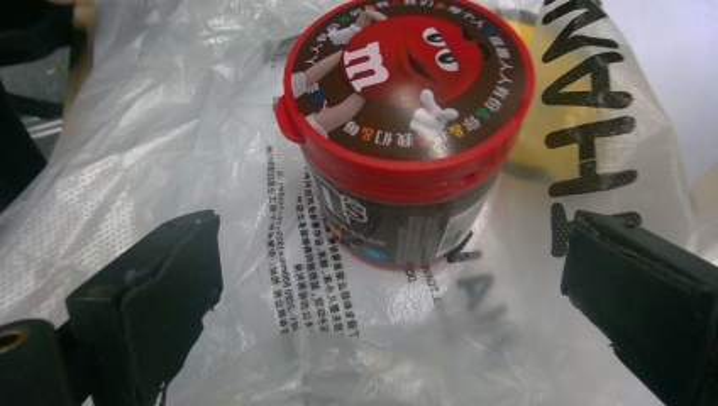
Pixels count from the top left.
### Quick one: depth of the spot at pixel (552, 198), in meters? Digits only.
0.129

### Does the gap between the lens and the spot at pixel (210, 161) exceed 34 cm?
no

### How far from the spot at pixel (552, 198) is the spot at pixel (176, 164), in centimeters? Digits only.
13.4

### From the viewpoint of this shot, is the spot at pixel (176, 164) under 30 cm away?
yes

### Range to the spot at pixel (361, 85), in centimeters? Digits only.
8.9

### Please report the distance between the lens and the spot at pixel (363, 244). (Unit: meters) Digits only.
0.125

